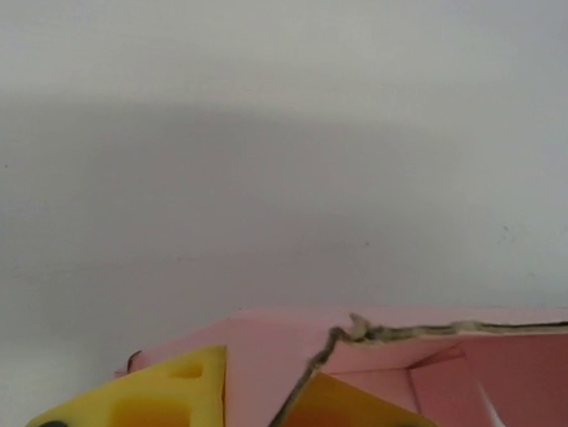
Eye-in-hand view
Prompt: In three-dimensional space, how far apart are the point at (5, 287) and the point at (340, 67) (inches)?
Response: About 9.8 inches.

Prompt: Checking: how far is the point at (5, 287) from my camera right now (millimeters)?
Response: About 199 millimeters.

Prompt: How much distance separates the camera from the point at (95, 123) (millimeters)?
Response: About 248 millimeters.

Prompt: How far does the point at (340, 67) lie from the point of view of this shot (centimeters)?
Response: About 34.6 centimeters.

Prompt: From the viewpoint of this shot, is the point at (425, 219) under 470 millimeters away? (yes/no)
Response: Yes.

